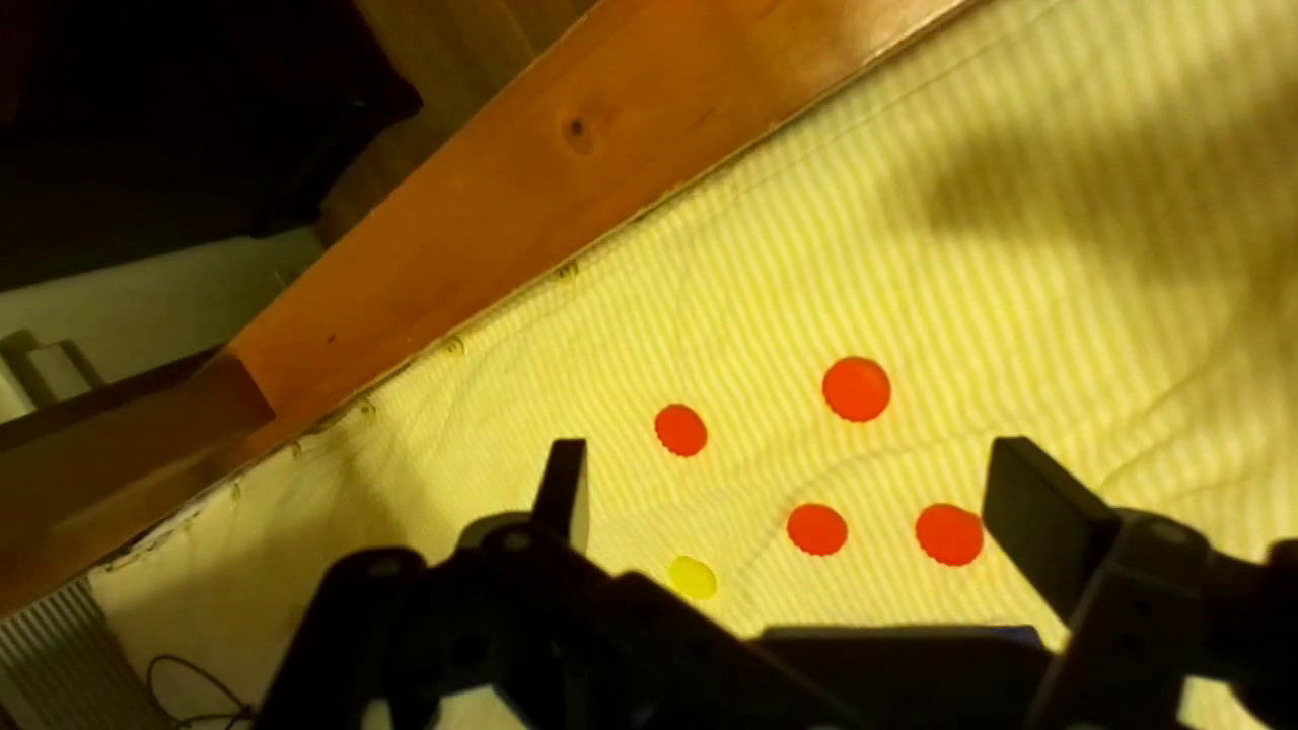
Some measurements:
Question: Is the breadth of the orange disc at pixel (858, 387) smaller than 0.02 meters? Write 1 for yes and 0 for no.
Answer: 0

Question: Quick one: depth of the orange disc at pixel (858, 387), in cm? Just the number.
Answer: 35.7

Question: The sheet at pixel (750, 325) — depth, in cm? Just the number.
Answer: 37.3

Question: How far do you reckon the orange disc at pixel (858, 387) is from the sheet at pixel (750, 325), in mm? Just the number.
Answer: 60

